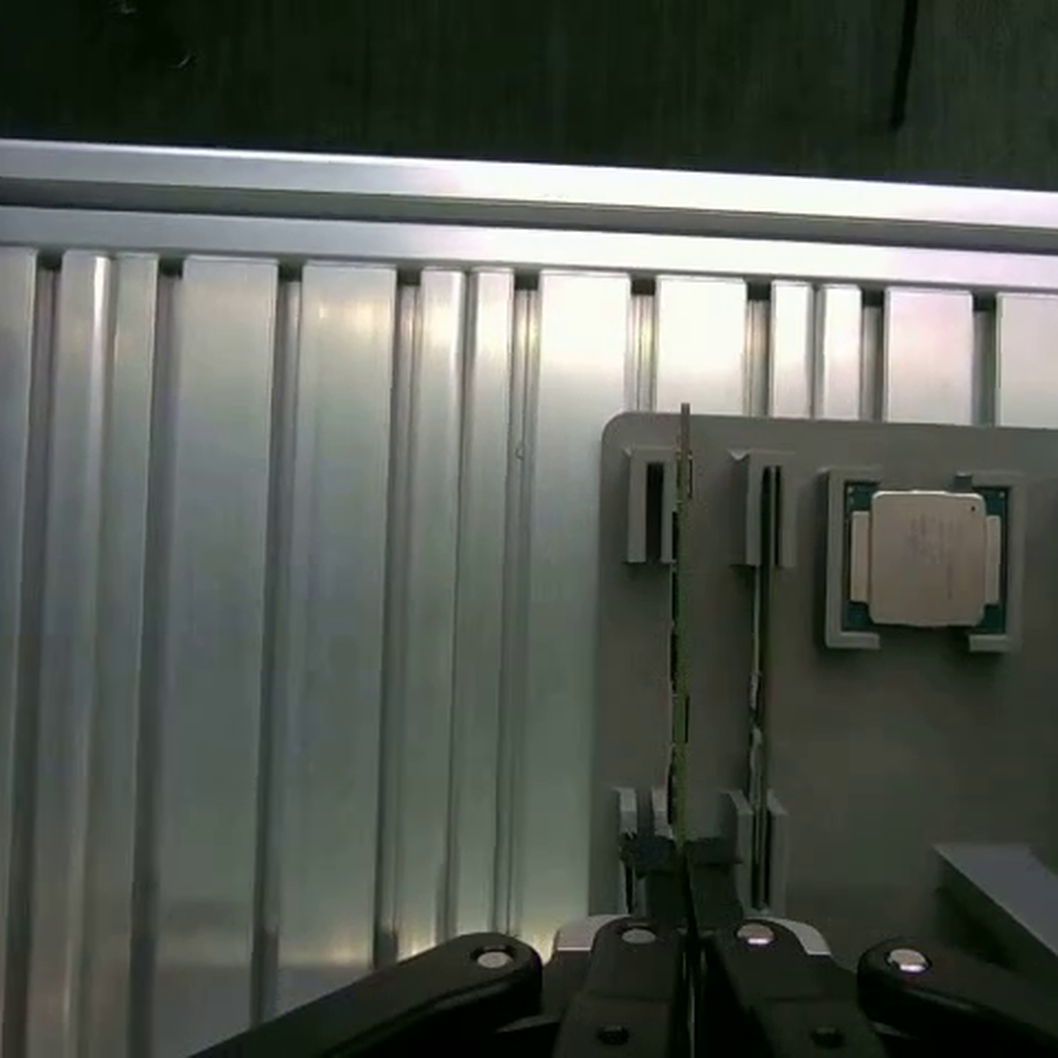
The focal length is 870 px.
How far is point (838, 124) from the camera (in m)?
1.184
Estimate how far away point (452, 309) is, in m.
0.294
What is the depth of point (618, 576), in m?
0.288
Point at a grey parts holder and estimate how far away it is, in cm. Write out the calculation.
Pixel: (924, 739)
Endpoints: (930, 926), (949, 428)
Span in the image = sqrt((949 - 930)^2 + (926 - 428)^2) = 498 px
Actual span: about 16.8 cm
Depth = focal length * actual span / span in the image = 870 * 16.8 / 498 = 29.3 cm
